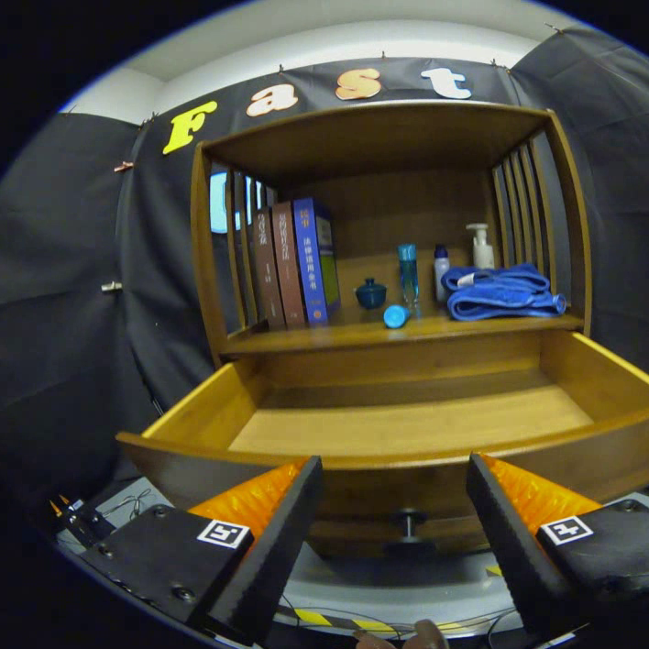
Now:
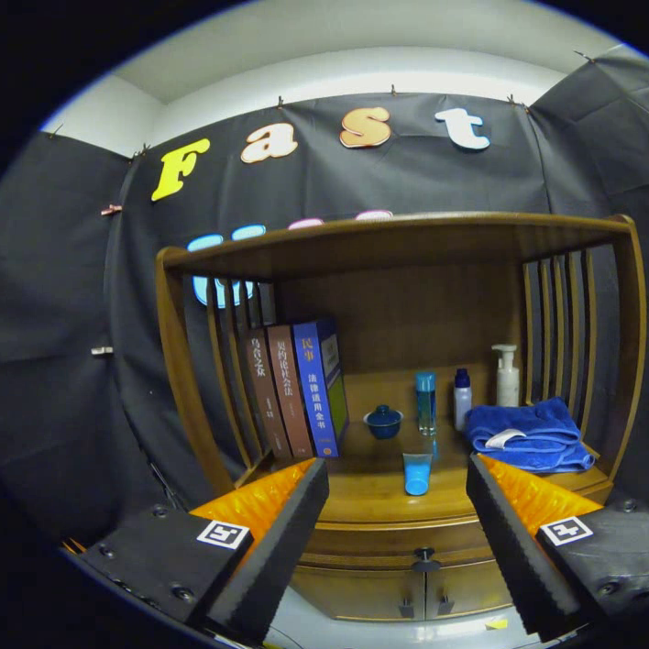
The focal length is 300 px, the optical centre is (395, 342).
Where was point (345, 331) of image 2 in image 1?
[339, 223]
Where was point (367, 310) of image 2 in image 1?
[357, 202]
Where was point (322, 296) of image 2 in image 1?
[319, 193]
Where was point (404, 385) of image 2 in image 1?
[391, 265]
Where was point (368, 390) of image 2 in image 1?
[357, 270]
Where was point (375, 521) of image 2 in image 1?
[354, 342]
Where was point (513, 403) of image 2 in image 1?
[488, 267]
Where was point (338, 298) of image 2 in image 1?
[333, 194]
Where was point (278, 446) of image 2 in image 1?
[272, 313]
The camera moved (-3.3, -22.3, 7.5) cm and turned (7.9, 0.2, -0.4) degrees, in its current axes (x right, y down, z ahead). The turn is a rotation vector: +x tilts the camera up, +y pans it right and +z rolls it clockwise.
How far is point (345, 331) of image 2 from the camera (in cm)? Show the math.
In image 1: (339, 223)
Lens distortion: too large to triangulate
Depth ≈ 64.4 cm
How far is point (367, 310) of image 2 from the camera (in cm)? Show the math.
In image 1: (357, 202)
Lens distortion: too large to triangulate
Depth ≈ 63.5 cm
